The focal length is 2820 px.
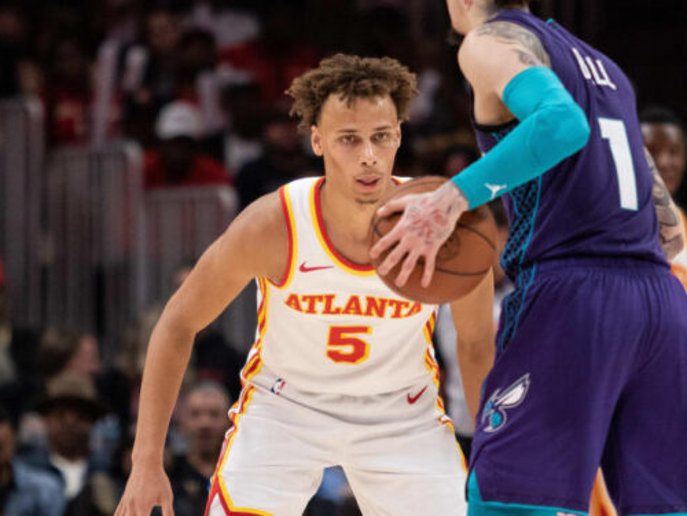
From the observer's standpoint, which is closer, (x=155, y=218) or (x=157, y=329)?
(x=157, y=329)

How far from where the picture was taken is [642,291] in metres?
7.07

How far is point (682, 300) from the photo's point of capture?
722cm

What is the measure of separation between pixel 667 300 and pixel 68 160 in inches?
556

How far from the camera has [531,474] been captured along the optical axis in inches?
270

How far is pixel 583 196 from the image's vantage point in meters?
7.10

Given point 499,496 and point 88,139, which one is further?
point 88,139

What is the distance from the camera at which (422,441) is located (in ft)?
29.3

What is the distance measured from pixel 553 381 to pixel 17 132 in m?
14.5

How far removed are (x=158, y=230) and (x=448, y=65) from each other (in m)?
6.21

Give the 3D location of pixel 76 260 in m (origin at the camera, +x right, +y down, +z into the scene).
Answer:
(-1.97, 0.02, 20.78)

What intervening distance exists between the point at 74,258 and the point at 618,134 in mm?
13801

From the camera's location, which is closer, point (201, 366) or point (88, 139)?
point (201, 366)

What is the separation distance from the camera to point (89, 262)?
20.7m

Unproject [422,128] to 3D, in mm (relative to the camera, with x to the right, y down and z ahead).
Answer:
(646, -1056, 23055)

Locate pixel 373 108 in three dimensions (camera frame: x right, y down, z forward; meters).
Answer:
(0.09, -0.45, 8.48)

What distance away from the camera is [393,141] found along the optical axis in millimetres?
8561

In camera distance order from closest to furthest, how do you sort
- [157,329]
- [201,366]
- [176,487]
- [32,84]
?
[157,329]
[176,487]
[201,366]
[32,84]

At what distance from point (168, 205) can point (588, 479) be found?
530 inches

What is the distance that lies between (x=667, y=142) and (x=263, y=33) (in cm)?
1373

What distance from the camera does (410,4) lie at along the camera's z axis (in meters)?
28.4

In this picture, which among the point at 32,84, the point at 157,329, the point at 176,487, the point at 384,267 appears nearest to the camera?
the point at 384,267

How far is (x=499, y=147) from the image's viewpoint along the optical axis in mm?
6648
